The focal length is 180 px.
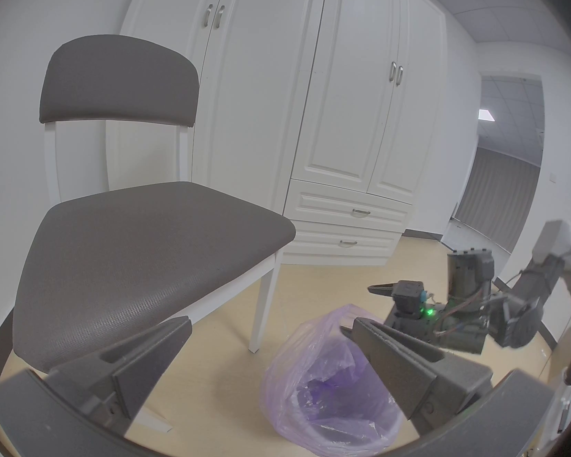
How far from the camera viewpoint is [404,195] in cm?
90.2

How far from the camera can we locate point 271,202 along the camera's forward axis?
29.96 inches

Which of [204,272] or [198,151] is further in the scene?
[198,151]

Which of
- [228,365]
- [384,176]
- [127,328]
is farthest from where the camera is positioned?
[384,176]

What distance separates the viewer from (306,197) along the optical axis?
0.781 meters

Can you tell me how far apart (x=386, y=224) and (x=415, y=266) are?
2.027ft

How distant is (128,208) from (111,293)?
0.191 metres

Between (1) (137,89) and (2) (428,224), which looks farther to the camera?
(2) (428,224)

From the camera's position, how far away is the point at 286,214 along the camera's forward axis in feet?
2.645

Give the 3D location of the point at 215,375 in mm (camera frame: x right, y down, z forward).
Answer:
(-185, 406, 378)

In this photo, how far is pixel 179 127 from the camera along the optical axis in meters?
0.403

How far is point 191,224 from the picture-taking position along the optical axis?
23.0 centimetres

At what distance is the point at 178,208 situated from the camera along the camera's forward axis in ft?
0.872

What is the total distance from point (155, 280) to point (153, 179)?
2.221 feet

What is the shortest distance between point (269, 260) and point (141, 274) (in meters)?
0.213

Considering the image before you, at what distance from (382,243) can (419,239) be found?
4.483 ft

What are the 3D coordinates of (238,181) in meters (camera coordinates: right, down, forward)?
(-0.186, -0.190, 0.691)

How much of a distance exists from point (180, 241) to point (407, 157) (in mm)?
1051

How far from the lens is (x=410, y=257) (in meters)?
1.369

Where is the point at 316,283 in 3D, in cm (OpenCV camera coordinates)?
(15.5, 27.0, 85.1)

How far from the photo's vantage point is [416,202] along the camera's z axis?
953 mm

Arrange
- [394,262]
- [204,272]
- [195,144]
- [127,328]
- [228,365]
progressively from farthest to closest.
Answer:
1. [394,262]
2. [195,144]
3. [228,365]
4. [204,272]
5. [127,328]

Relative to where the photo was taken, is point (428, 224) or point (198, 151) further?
point (428, 224)
